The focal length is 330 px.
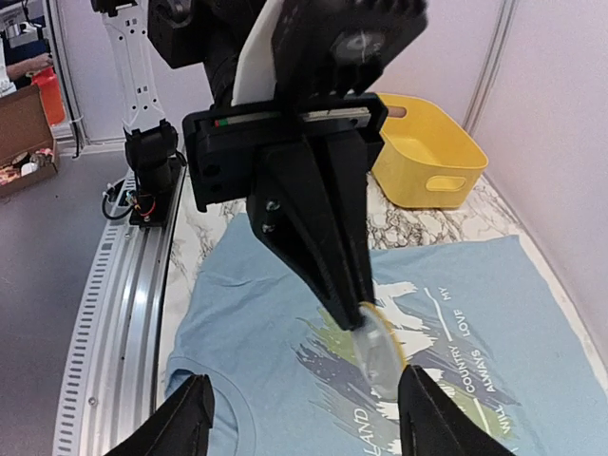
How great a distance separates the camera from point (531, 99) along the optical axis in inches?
22.64

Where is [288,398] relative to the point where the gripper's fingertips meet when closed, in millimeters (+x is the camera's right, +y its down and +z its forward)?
(-10, 143, 243)

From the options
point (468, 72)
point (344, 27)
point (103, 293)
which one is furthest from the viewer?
point (468, 72)

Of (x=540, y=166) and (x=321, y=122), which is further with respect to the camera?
(x=540, y=166)

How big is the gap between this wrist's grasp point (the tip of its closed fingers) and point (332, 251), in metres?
0.055

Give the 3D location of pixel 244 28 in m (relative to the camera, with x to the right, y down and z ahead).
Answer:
(-0.028, -0.108, 0.155)

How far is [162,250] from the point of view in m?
0.485

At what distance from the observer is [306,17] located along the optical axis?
0.072 meters

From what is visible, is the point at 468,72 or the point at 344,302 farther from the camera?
the point at 468,72

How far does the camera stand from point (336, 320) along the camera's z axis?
0.137 metres

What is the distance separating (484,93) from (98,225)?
37.45 inches

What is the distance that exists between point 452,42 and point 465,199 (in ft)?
1.286

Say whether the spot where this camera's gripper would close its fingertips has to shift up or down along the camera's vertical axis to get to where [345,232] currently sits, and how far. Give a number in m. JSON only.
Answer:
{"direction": "up", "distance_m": 0.049}

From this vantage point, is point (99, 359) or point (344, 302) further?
point (99, 359)

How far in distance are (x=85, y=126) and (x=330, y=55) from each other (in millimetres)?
802

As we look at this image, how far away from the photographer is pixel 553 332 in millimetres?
415

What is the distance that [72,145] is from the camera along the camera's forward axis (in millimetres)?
679

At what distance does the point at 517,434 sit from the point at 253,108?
47.8cm

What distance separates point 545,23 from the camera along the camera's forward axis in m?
0.476

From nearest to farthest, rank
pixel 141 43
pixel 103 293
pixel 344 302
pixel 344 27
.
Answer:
1. pixel 344 27
2. pixel 344 302
3. pixel 141 43
4. pixel 103 293

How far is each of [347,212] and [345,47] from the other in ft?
0.213

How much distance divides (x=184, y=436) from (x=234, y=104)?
0.129 m

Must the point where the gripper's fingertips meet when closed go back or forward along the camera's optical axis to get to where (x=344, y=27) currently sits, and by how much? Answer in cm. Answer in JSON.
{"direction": "back", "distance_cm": 1.8}

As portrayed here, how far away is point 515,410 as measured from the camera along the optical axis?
0.325m

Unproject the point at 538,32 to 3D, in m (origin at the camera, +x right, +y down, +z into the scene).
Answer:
(0.543, -0.434, 0.506)

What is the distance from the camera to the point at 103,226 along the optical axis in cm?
50.5

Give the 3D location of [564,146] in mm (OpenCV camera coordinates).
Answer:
(549, -162, 500)
